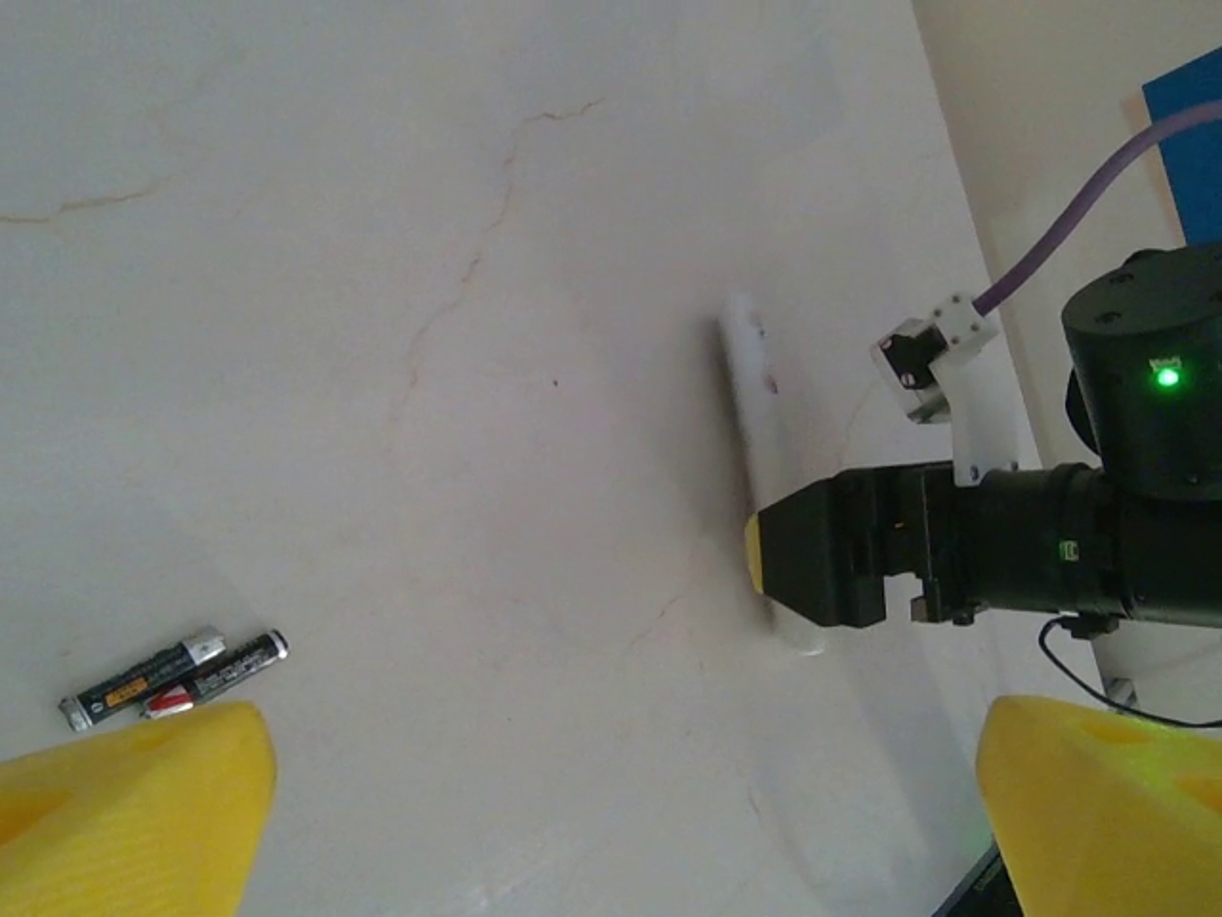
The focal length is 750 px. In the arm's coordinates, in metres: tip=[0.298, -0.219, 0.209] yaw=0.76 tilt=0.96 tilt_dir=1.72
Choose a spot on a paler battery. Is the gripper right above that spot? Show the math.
Paler battery: pixel (264, 650)
Where the gripper would land: (246, 704)
Offset right in the picture ≈ 0.001 m
Offset up in the picture ≈ 0.017 m
Picture right, in the arm's axes = (cos(yaw), sin(yaw)) = (cos(0.76), sin(0.76)) = (0.725, 0.689)
Picture up, in the arm's axes = (-sin(yaw), cos(yaw)) = (-0.689, 0.725)
Move = offset right × picture right + offset up × picture up = 0.001 × (0.725, 0.689) + 0.017 × (-0.689, 0.725) = (-0.011, 0.013) m
Goal = tip + move = (0.298, -0.219) + (-0.011, 0.013) = (0.287, -0.206) m
Length of the move = √((-0.011)² + 0.013²) = 0.017 m
Lined up (within 0.02 m)? 0.017 < 0.02, so yes
